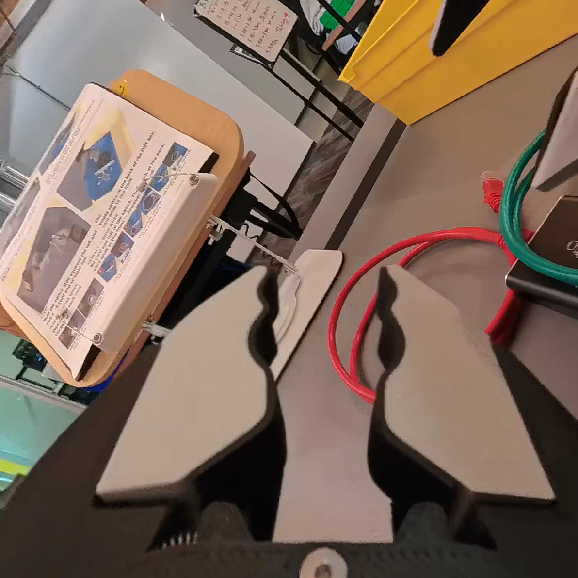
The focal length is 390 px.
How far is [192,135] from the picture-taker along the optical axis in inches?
17.37

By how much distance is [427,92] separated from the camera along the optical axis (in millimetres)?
411

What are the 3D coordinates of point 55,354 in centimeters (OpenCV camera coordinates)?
(-26.1, 7.6, 47.1)

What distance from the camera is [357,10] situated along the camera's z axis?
2157mm

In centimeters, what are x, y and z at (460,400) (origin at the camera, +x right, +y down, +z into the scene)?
(3.4, 2.2, 7.3)

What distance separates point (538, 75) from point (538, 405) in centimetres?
32.9

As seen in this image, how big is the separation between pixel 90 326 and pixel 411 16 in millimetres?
437

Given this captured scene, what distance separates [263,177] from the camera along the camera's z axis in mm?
4790

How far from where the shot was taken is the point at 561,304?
159 mm

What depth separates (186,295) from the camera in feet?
5.621

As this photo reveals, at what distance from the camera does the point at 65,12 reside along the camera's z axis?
4.156m

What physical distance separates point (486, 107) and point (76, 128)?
480mm

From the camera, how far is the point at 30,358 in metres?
4.610

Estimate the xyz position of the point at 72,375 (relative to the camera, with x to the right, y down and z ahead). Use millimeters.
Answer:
(-233, 96, 451)

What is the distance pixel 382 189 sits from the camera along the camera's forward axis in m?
0.453
